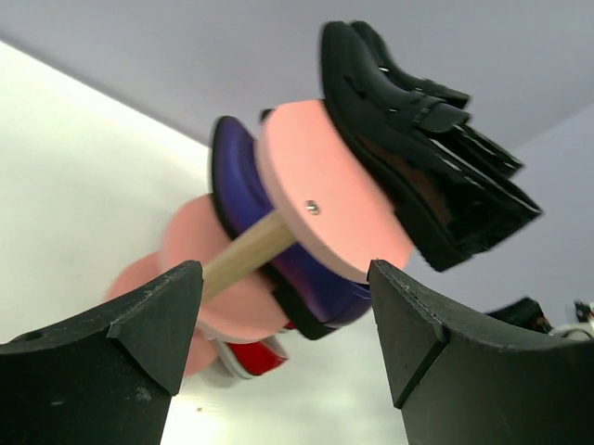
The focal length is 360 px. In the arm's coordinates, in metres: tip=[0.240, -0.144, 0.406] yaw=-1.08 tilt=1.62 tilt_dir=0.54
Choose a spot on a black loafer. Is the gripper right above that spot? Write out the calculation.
Black loafer: pixel (458, 208)
Spot straight below the gripper: (27, 443)
Error right in the picture ≈ 0.187 m
Error up in the picture ≈ 0.150 m
Picture right, in the arm's axes = (cos(yaw), sin(yaw)) = (cos(-1.08), sin(-1.08)) = (0.471, -0.882)
Picture up, in the arm's axes = (-sin(yaw), cos(yaw)) = (0.882, 0.471)
Move = error right · picture right + error up · picture up = 0.187 · (0.471, -0.882) + 0.150 · (0.882, 0.471) = (0.220, -0.094) m
Goal = tip + move = (0.240, -0.144) + (0.220, -0.094) = (0.460, -0.238) m
Distance to move = √(0.220² + (-0.094)²) = 0.239 m
Lined up (within 0.02 m)? 0.239 ≥ 0.02, so no
